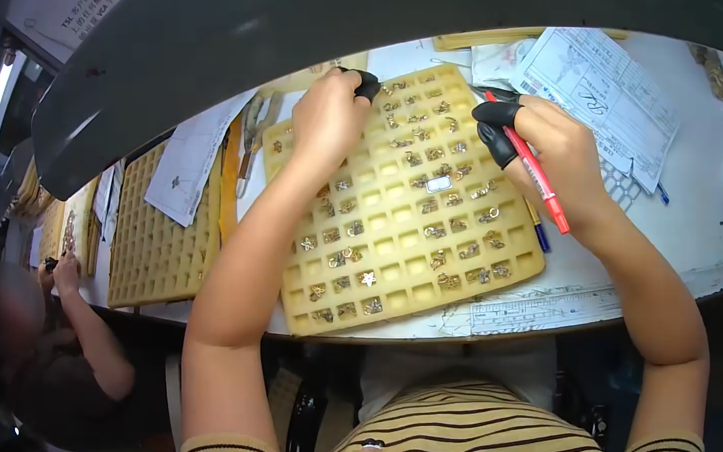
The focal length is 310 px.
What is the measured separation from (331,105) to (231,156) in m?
0.193

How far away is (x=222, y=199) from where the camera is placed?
1.144 feet

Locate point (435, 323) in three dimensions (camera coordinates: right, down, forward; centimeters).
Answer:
(6.9, 9.2, 27.4)

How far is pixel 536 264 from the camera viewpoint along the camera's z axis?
250mm

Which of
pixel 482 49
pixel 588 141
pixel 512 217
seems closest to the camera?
pixel 588 141

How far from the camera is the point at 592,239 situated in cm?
18.3

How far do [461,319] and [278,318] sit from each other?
186 millimetres

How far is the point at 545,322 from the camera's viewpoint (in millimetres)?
241

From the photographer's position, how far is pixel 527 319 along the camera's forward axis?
0.813 feet

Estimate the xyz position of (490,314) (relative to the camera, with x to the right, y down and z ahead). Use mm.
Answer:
(118, 82, 260)

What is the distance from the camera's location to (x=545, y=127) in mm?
171

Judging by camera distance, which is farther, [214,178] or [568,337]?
[568,337]

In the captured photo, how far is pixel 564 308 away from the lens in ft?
0.783

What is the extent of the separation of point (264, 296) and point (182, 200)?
0.658ft

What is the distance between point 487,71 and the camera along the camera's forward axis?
307mm

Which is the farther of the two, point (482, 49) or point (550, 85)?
point (482, 49)

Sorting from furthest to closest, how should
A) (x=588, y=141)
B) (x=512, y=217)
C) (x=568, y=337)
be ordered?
(x=568, y=337)
(x=512, y=217)
(x=588, y=141)

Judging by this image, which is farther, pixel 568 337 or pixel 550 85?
pixel 568 337

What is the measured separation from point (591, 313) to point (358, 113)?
29.6 centimetres

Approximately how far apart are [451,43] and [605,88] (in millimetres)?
199

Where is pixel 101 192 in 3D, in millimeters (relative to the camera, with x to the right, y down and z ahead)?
(-547, -72, 472)

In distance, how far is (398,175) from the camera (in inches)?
12.23

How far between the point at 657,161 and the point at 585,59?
14.6 cm
